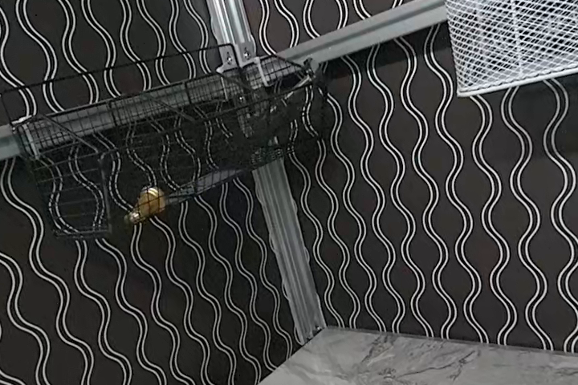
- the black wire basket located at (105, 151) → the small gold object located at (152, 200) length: 0.146 m
